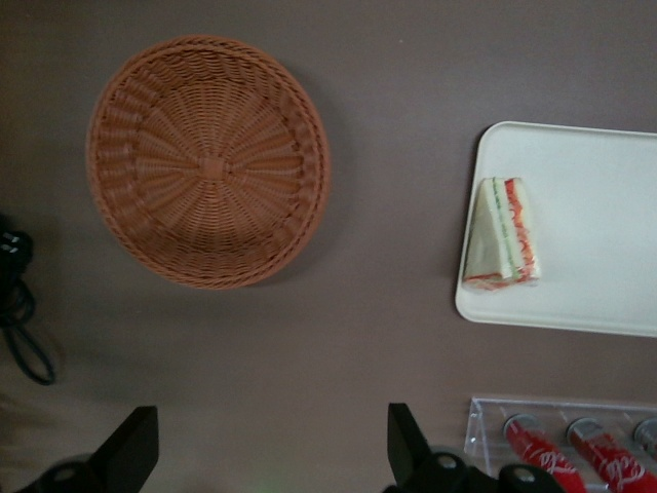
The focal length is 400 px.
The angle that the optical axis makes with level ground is 79 deg.
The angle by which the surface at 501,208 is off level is 48 deg.
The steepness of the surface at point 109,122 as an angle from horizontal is 54 deg.
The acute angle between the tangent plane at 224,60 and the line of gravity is 35 deg.
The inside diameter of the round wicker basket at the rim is 27.7 cm.
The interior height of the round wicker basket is 4.8 cm.
